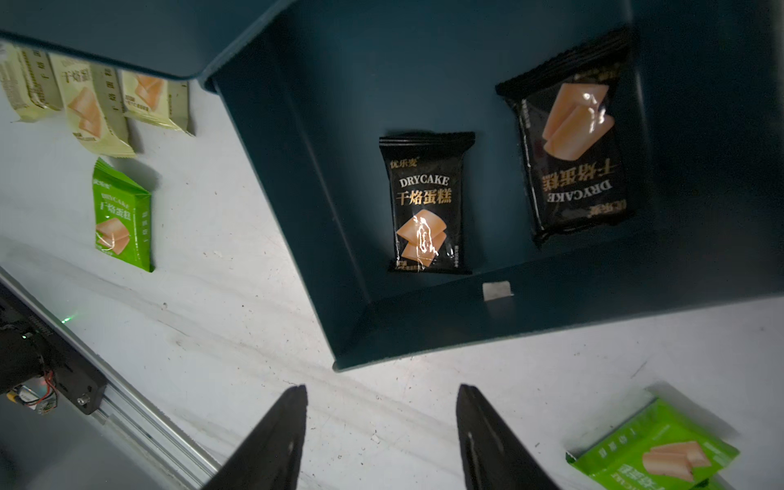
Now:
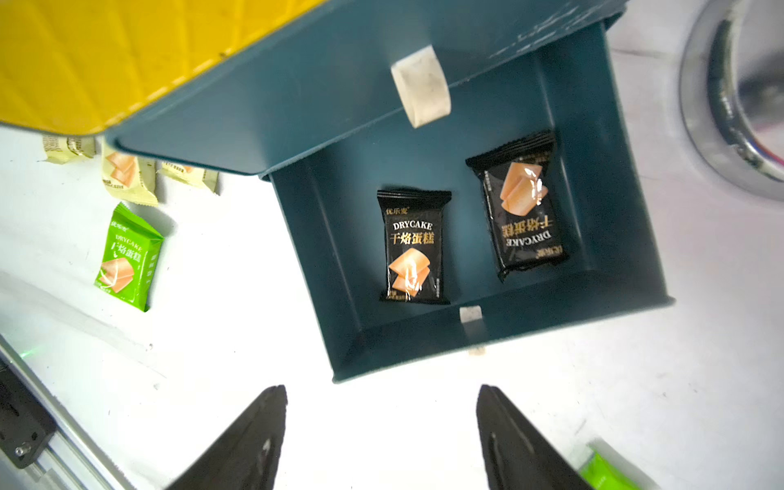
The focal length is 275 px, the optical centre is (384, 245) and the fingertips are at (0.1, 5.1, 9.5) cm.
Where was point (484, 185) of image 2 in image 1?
[521, 120]
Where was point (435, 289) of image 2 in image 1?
[453, 258]
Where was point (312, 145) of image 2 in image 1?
[255, 19]
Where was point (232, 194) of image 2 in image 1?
[213, 136]
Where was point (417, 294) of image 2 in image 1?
[431, 264]
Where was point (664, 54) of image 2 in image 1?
out of view
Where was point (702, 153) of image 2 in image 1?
out of view
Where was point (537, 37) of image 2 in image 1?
out of view
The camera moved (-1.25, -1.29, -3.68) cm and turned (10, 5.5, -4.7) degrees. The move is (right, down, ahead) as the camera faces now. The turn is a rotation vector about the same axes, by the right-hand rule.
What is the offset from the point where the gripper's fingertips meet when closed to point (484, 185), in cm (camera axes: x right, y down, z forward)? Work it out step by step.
Match in image 1: (521, 120)
Lens distortion: small
With the camera's turn undone = (521, 120) rotated by (-10, -5.5, 4.7) degrees = (490, 187)
Disparity in x = 490 - 484 = 6 px, too small to triangulate
Depth by eye: about 19.7 cm
Right of the camera: about 7.2 cm
Down from the camera: about -4.0 cm
From the fingertips = (right, down, depth) - fingertips = (7.2, -4.0, 19.7) - (0.1, 5.1, 9.5) = (7.1, -9.1, 10.2) cm
If I closed now, would that point be between the fingertips? no
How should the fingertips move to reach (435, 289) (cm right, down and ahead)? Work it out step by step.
Match in image 1: (453, 258)
Lens distortion: small, but non-square pixels can throw off triangulation
Depth by eye: about 20.8 cm
Right of the camera: about 3.9 cm
Down from the camera: about 3.1 cm
From the fingertips = (right, down, depth) - fingertips = (3.9, 3.1, 20.8) - (0.1, 5.1, 9.5) = (3.8, -2.0, 11.3) cm
If I closed now, would that point be between the fingertips? no
